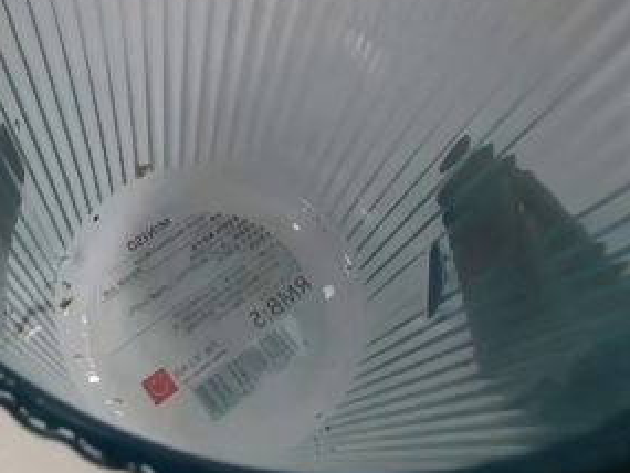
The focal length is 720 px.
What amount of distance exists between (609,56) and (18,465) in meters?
0.149

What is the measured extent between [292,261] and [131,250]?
0.121 feet

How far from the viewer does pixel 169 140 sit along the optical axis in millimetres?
158

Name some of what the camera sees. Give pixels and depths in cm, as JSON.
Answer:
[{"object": "empty cup", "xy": [319, 120], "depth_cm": 15.8}]

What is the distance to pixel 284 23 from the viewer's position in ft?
0.479

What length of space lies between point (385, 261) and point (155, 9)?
0.071 m

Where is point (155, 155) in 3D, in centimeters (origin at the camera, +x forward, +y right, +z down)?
(15.9, -3.6, -1.8)

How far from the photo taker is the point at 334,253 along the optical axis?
0.551ft

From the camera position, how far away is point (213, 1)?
0.463 feet

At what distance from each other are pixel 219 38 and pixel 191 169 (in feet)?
0.106

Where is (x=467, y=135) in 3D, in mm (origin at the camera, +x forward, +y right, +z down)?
(143, 28, -19)

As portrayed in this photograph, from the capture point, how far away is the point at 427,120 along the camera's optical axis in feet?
0.484

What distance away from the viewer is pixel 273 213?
0.551 feet

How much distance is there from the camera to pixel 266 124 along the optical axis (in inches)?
6.31

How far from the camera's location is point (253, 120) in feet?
0.523
